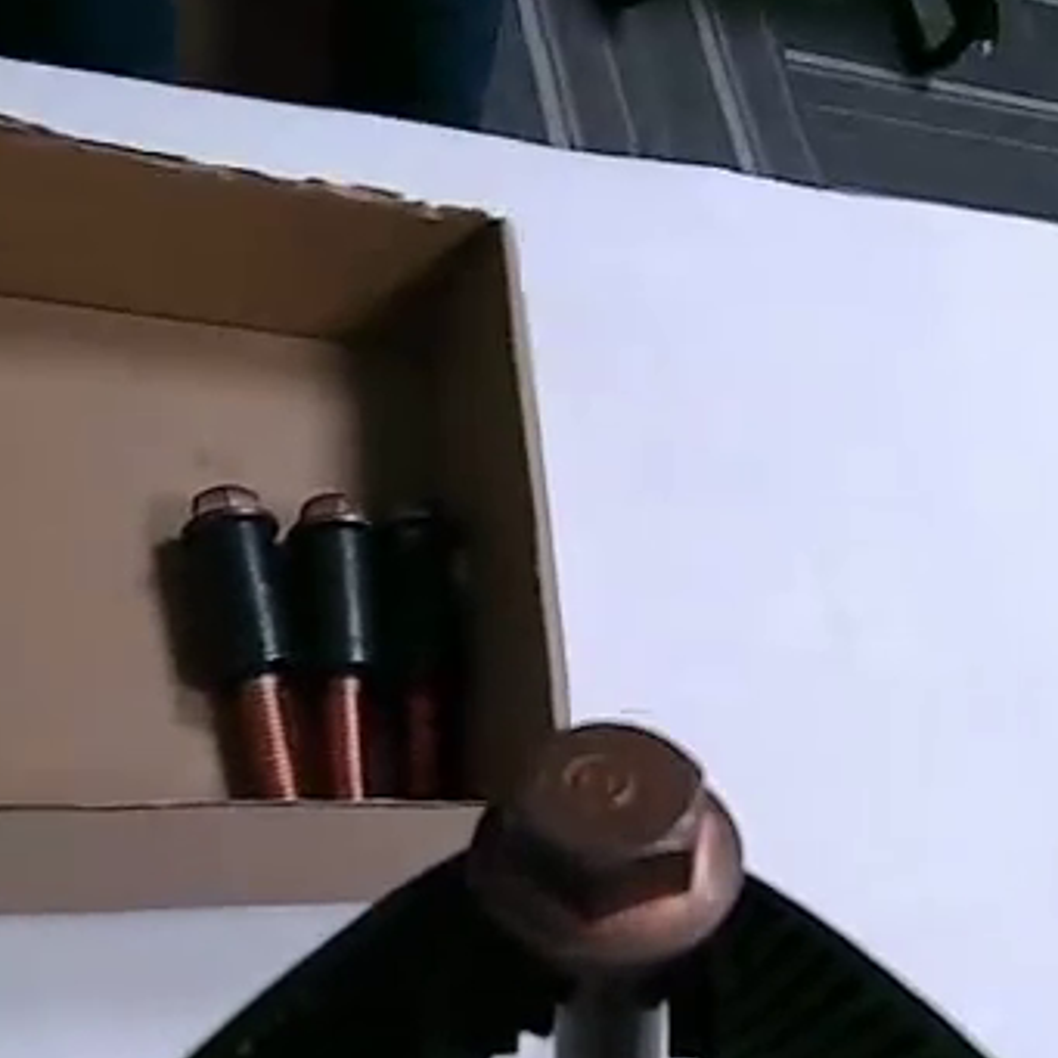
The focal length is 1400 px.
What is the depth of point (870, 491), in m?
0.432
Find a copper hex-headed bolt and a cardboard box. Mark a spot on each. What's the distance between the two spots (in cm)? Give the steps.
Copper hex-headed bolt: at (231, 532), depth ≈ 31.7 cm
Cardboard box: at (4, 336), depth ≈ 34.2 cm
Difference in the image plane ≈ 8.0 cm
Depth difference = 34.2 - 31.7 = 2.5 cm
Total distance = √(difference in the image plane² + depth difference²) = √(8.0² + 2.5²) = 8.4 cm
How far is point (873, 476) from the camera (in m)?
0.436
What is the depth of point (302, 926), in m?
0.297
